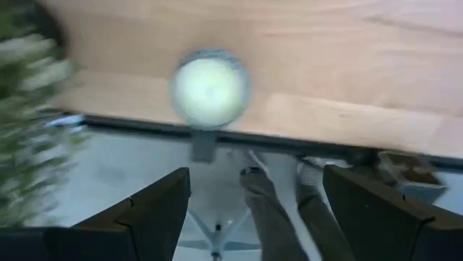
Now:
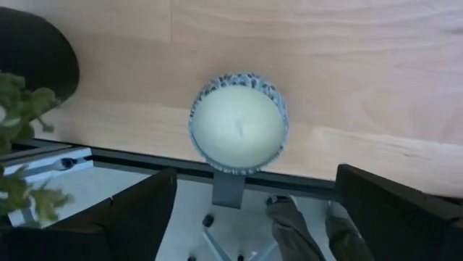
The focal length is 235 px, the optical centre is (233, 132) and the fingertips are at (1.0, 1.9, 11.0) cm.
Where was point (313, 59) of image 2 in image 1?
[269, 38]
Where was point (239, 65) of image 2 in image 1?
[209, 42]
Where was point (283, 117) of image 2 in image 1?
[245, 85]
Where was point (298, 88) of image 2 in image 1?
[257, 62]
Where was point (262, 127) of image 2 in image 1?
[229, 93]
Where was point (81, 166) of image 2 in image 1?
[74, 130]
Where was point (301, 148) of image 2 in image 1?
[260, 112]
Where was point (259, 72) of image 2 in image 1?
[226, 48]
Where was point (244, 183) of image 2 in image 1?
[215, 141]
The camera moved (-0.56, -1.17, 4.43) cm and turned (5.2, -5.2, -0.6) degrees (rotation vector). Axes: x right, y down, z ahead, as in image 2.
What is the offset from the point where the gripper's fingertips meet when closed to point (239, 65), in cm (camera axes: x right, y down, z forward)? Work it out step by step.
Match in image 1: (209, 42)
Lens distortion: small
With the camera's turn undone = (209, 42) rotated by (-5.2, 5.2, 0.6) degrees = (232, 66)
Disparity in x = 232 - 239 = -7 px, too small to triangulate
Depth ≈ 16.7 cm
Right of the camera = (x - centre x) · depth / focal length = (239 - 233) · 16.7 / 235 = 0.4 cm
Down from the camera = (y - centre y) · depth / focal length = (65 - 132) · 16.7 / 235 = -4.8 cm
From the fingertips = (right, down, depth) - fingertips = (0.4, -4.8, 16.7) - (1.0, 1.9, 11.0) = (-0.6, -6.7, 5.7) cm
Would closing now pinch that exact spot? no
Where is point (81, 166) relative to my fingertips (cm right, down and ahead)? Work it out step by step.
Match in image 1: (74, 130)
Lens distortion: small
With the camera's turn undone = (74, 130) rotated by (-5.2, 5.2, 0.6) degrees = (103, 149)
Disparity in x = 103 - 81 = 22 px
Pixels from centre = 103 - 233 = -130 px
Depth = (focal length · move right - pixels from centre · move ahead) / disparity = (235 · (-0.56) - (-130) · 4.43) / 22 = (-131.6 - (-575.9)) / 22 = 444.3 / 22 = 20.2 cm
Right of the camera = (x - centre x) · depth / focal length = (81 - 233) · 20.2 / 235 = -13.1 cm
Down from the camera = (y - centre y) · depth / focal length = (166 - 132) · 20.2 / 235 = 2.9 cm
From the fingertips = (right, down, depth) - fingertips = (-13.1, 2.9, 20.2) - (1.0, 1.9, 11.0) = (-14.1, 1.0, 9.2) cm
Would closing now pinch that exact spot? no
